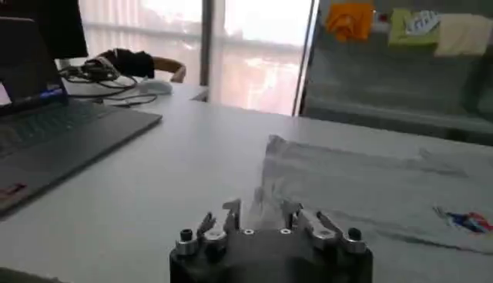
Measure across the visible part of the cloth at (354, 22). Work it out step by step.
Real size ≈ 18.6 cm
Endpoints: (326, 22), (371, 22)
Size in pixels = 371 − 326 = 45 px
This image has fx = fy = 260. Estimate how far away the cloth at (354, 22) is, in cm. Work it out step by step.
Distance from the camera = focal length × real size / size in pixels = 260 × 18.6 / 45 = 107.5 cm
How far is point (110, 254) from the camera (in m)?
0.243
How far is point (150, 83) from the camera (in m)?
0.800
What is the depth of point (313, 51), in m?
1.060
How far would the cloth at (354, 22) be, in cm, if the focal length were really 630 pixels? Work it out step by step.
Distance from the camera = focal length × real size / size in pixels = 630 × 18.6 / 45 = 260.4 cm
